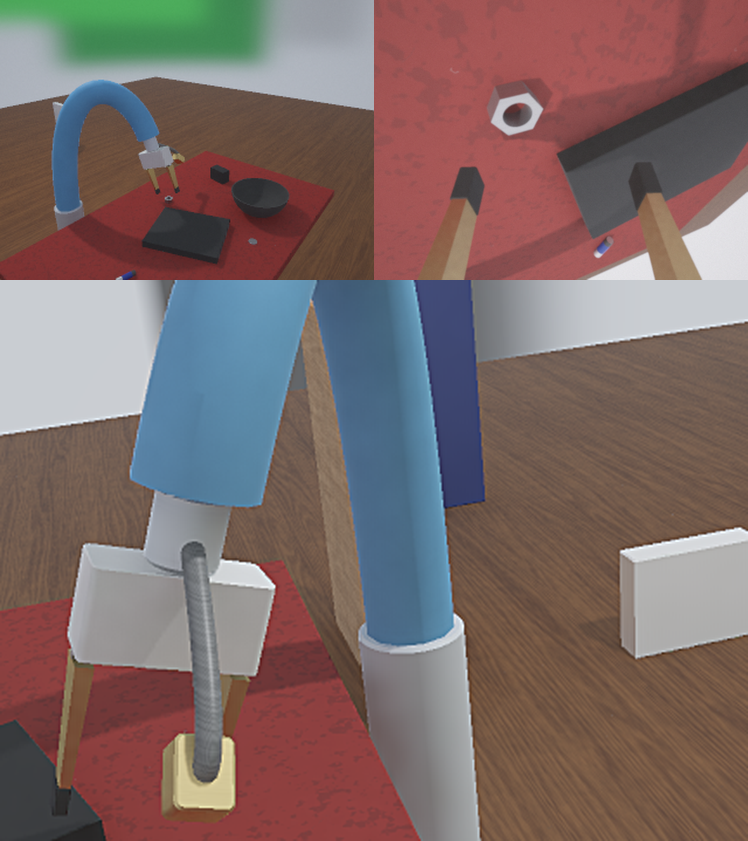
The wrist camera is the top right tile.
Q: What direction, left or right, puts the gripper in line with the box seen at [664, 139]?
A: right
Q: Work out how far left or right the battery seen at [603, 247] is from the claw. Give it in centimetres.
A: right 7.7 centimetres
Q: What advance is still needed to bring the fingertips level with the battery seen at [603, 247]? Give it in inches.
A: 2.6 inches
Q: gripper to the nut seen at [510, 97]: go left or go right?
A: left
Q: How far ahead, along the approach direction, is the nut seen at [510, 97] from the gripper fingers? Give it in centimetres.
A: 2.8 centimetres
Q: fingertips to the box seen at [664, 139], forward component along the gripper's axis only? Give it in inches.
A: 2.4 inches
